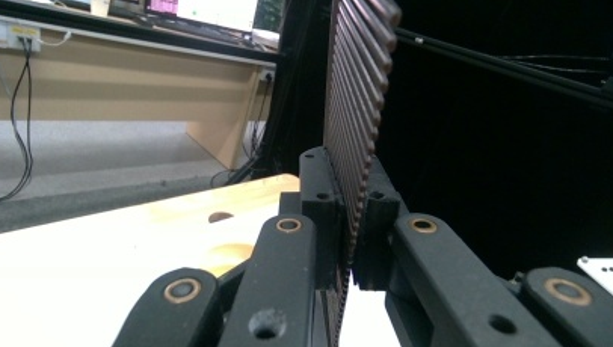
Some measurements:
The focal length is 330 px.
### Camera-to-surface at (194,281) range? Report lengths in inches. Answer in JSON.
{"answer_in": 2.4}

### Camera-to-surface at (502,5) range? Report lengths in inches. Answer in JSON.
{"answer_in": 40.5}

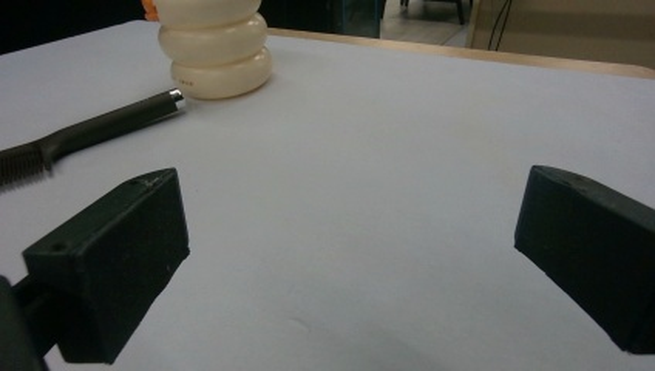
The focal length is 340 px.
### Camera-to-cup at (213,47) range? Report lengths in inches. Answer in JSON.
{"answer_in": 11.5}

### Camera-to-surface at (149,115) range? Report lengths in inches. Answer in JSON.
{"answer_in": 11.3}

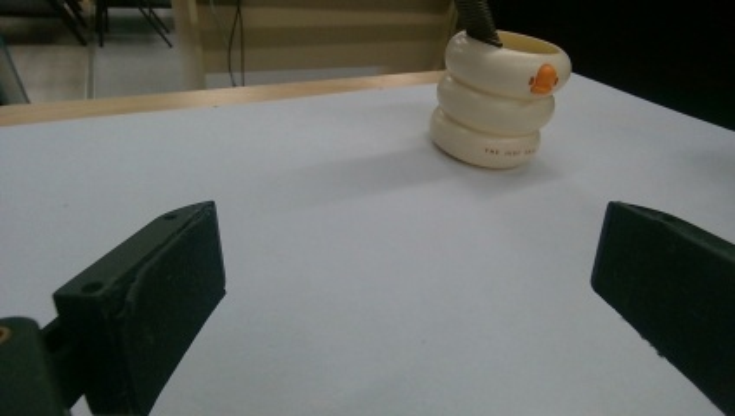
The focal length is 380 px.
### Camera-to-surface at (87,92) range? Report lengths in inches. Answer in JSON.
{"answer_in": 79.0}

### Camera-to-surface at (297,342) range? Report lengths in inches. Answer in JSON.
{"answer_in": 7.0}

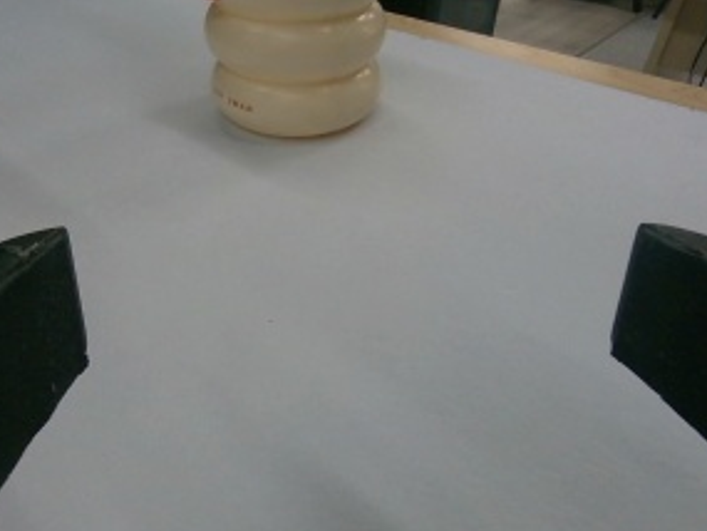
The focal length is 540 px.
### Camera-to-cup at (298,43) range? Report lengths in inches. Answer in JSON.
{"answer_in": 10.5}

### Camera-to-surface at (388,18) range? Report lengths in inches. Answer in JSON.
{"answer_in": 21.3}

